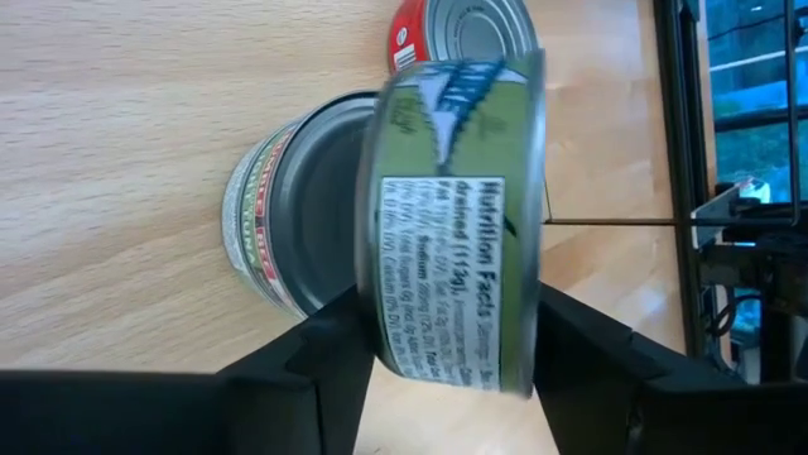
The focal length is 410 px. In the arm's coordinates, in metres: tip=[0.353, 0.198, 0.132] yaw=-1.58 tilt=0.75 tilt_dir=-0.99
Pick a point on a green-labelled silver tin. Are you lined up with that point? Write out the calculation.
Green-labelled silver tin: pixel (457, 226)
Where the gripper would land if it went straight down: (304, 280)
Offset right in the image ≈ -0.022 m (as if seen from straight overhead; perspective puts the point's pixel right of the landing spot)
Offset up in the image ≈ 0.018 m
Image right, in the arm's axes = (cos(yaw), sin(yaw)) = (cos(-1.58), sin(-1.58)) = (-0.009, -1.000)
Image up, in the arm's axes = (-sin(yaw), cos(yaw)) = (1.000, -0.009)
Move = offset right * image right + offset up * image up = -0.022 * (-0.009, -1.000) + 0.018 * (1.000, -0.009) = (0.018, 0.022) m
Goal = tip + move = (0.353, 0.198) + (0.018, 0.022) = (0.371, 0.220) m
Length of the move = sqrt(0.018^2 + 0.022^2) = 0.028 m
Lined up (within 0.02 m)? 0.028 >= 0.02, so no
